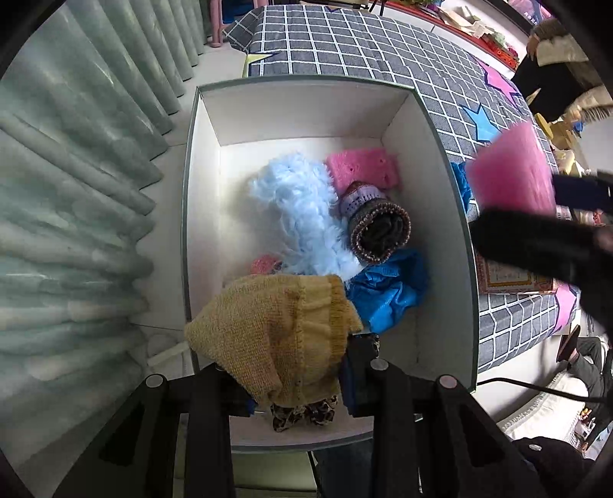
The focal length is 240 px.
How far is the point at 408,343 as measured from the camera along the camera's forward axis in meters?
0.227

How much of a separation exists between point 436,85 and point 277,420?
536 millimetres

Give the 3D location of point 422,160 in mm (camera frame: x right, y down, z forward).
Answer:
(114, -94, 185)

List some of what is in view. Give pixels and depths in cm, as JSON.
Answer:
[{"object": "white box", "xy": [299, 114], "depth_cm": 20.6}, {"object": "pink sponge", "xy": [362, 168], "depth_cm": 22.7}, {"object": "yellow knit hat", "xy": [276, 337], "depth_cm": 8.2}, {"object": "rolled knit sock", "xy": [379, 229], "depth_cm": 17.8}]

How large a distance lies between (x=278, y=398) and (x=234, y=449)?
8.8 centimetres

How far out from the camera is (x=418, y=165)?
7.68 inches

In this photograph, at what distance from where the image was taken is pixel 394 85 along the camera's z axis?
162 millimetres

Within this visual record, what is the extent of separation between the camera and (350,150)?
0.755 ft

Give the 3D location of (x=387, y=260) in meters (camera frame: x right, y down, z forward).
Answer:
(0.075, 0.000, 0.196)

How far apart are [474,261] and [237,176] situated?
23.7 centimetres

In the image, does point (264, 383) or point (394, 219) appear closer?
point (264, 383)

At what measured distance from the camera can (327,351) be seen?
0.083m

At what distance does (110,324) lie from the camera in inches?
21.42

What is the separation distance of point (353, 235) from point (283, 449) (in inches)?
6.61

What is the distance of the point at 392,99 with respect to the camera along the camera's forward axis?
0.183 m

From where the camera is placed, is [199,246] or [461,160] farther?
[461,160]

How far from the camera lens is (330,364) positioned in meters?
0.083
